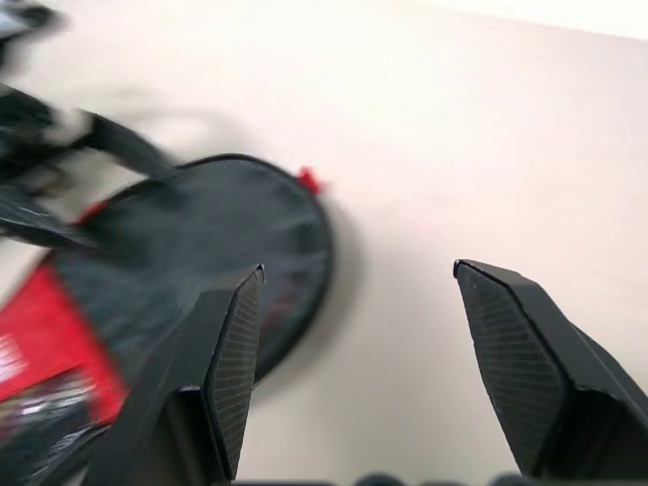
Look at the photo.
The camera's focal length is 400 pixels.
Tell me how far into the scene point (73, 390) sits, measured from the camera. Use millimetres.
188mm

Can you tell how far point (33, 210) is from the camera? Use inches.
8in

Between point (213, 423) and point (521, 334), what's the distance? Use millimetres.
55mm

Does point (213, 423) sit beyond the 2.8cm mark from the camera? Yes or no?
yes

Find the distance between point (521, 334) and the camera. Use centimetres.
7cm

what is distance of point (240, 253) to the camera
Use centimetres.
22cm

